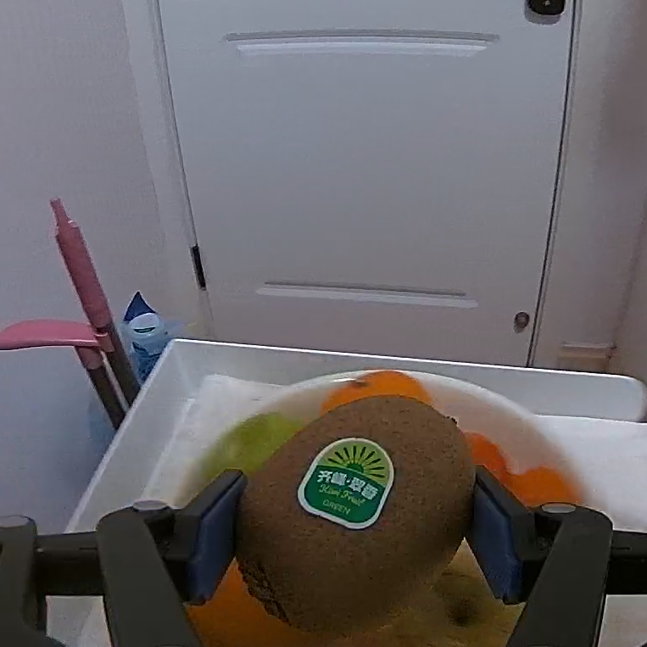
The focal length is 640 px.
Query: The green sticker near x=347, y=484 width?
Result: About 18 mm.
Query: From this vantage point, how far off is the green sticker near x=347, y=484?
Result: About 127 mm.
